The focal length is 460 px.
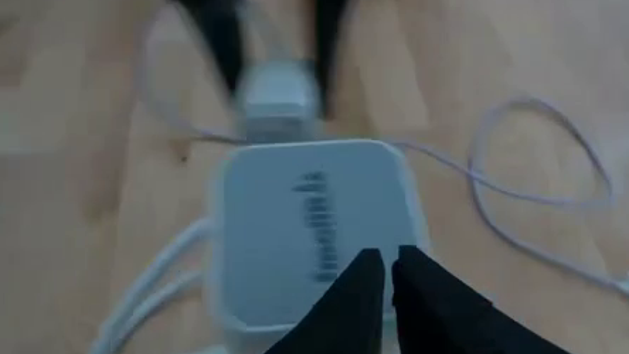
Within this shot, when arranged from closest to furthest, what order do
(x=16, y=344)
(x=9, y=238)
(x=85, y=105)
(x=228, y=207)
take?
(x=228, y=207) → (x=16, y=344) → (x=9, y=238) → (x=85, y=105)

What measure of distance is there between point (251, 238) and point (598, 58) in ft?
1.266

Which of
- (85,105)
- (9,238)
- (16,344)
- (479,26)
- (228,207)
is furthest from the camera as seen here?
(479,26)

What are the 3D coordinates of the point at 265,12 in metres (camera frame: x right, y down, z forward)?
(-0.042, -0.143, 0.403)

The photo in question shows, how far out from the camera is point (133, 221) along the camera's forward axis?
0.949ft

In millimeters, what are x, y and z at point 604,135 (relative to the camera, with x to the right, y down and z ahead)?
(221, -32, 334)

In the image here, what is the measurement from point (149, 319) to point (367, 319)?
222mm

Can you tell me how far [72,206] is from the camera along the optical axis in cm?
29.5

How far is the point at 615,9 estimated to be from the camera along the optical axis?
16.50 inches

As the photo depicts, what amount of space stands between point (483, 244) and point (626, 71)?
22.5 cm

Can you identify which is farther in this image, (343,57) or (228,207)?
(343,57)

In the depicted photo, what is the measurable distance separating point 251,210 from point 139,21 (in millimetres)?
325

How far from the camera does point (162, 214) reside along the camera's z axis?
0.293 meters

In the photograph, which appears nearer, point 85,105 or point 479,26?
point 85,105

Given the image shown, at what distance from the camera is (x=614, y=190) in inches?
12.07

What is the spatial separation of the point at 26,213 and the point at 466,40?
354 mm

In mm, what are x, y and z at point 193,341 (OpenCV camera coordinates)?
(-65, 89, 249)

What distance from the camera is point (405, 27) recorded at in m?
0.397

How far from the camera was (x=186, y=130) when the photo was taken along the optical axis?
0.329 m

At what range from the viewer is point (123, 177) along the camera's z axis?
1.007 ft

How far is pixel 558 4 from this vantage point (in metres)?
0.419

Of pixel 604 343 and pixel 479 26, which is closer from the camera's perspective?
pixel 604 343

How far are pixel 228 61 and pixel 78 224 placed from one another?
15.7 centimetres
